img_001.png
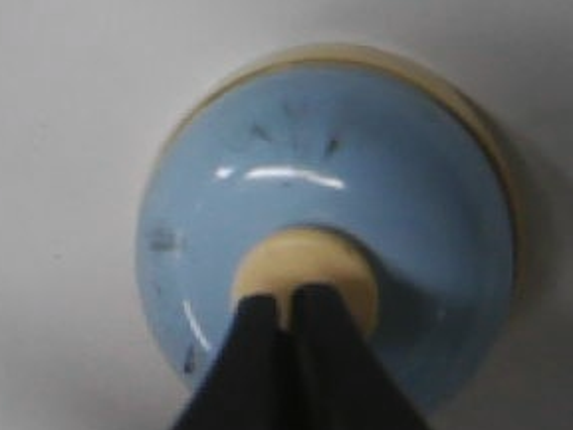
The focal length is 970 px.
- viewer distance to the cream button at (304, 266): 12.7 centimetres
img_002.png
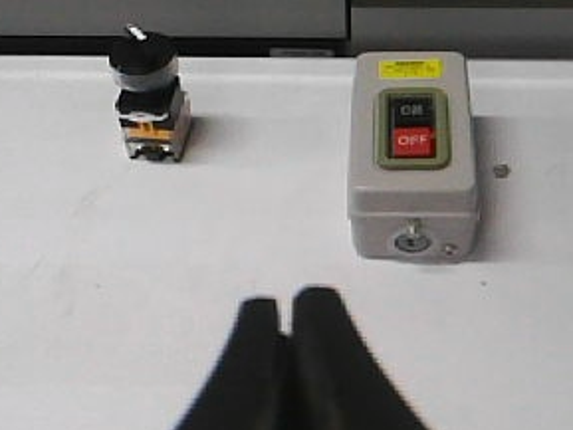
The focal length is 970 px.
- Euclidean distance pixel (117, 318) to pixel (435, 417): 15.0 centimetres
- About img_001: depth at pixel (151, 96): 17.1 centimetres
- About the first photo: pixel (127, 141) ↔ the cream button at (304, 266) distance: 5.8 centimetres
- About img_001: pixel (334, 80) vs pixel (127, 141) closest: Pixel (334, 80)
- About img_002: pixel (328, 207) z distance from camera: 49.7 centimetres
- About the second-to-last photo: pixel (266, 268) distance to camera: 12.8 centimetres
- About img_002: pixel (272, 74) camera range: 57.0 centimetres
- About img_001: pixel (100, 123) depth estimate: 17.3 centimetres
